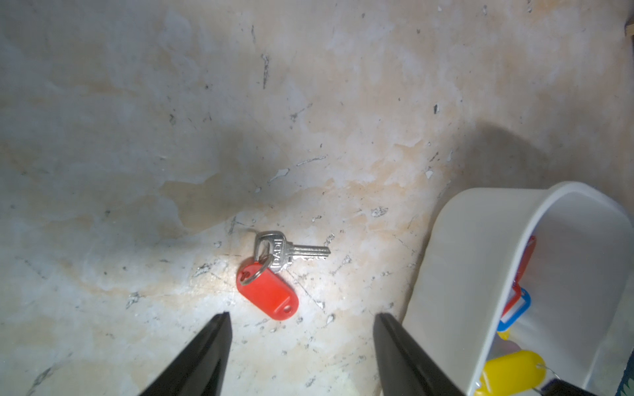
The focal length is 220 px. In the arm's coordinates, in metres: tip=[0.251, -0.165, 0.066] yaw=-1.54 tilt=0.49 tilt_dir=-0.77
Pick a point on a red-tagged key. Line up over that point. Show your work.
Red-tagged key: at (267, 291)
Going straight down, the gripper lands at: (281, 269)
Gap right in the image ≈ -0.009 m
Gap up in the image ≈ -0.011 m
Image right, in the arm's axes = (cos(yaw), sin(yaw)) = (cos(-1.54), sin(-1.54)) = (0.031, -1.000)
Image up, in the arm's axes = (-sin(yaw), cos(yaw)) = (1.000, 0.031)
Move = gap right × image right + gap up × image up = -0.009 × (0.031, -1.000) + (-0.011) × (1.000, 0.031) = (-0.011, 0.009) m
Target = tip + move = (0.251, -0.165) + (-0.011, 0.009) = (0.240, -0.156) m
Distance to move = √((-0.011)² + 0.009²) = 0.014 m
Already lined up (within 0.02 m)? 0.014 < 0.02, so yes
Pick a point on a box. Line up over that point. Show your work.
Box: at (463, 274)
Going straight down, the gripper lands at: (281, 269)
Gap right in the image ≈ 0.113 m
Gap up in the image ≈ -0.003 m
Image right, in the arm's axes = (cos(yaw), sin(yaw)) = (cos(-1.54), sin(-1.54)) = (0.031, -1.000)
Image up, in the arm's axes = (-sin(yaw), cos(yaw)) = (1.000, 0.031)
Move = gap right × image right + gap up × image up = 0.113 × (0.031, -1.000) + (-0.003) × (1.000, 0.031) = (0.001, -0.113) m
Target = tip + move = (0.251, -0.165) + (0.001, -0.113) = (0.252, -0.278) m
Distance to move = √(0.001² + (-0.113)²) = 0.113 m
Already lined up (within 0.02 m)? 0.113 ≥ 0.02, so no
